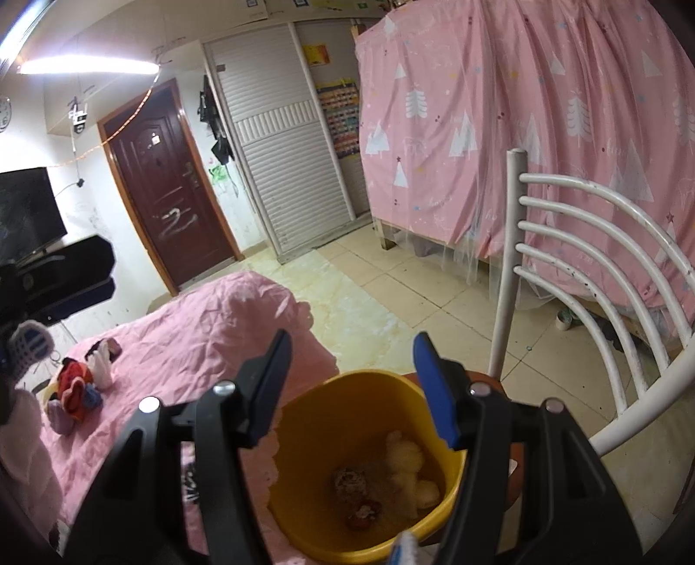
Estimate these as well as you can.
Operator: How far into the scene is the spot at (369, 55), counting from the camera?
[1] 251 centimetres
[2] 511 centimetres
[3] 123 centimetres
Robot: 3
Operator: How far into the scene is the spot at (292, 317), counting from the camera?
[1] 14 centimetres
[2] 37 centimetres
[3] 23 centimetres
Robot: 2
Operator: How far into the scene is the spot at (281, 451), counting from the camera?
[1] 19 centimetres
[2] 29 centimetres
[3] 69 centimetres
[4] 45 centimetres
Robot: 2
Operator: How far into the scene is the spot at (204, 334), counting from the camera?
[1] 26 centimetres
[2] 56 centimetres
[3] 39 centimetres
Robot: 1
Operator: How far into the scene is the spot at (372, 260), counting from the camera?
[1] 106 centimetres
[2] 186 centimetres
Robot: 2
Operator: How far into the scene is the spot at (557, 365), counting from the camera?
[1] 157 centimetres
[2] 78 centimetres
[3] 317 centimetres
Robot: 2
